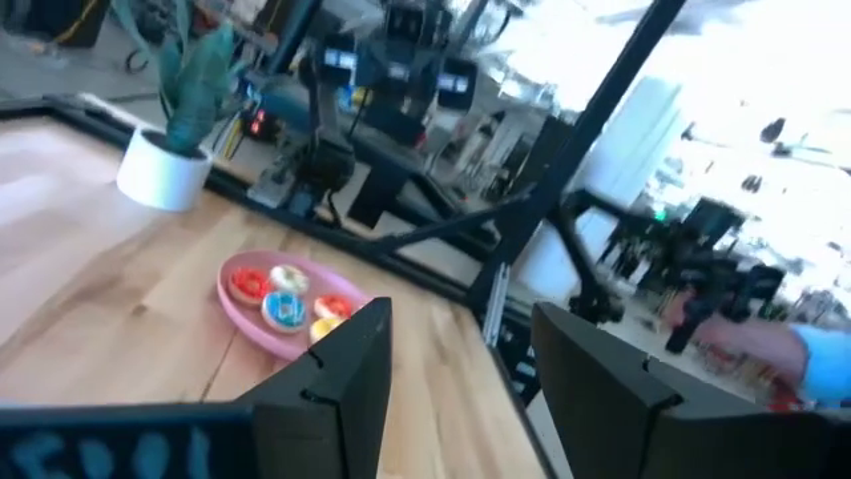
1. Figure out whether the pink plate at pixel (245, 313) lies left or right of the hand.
From what I can see, left.
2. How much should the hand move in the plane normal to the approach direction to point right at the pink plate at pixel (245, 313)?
Shift 19.9 cm to the left and 16.0 cm down.
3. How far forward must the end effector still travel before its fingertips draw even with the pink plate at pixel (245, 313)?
28.9 cm along the approach axis.
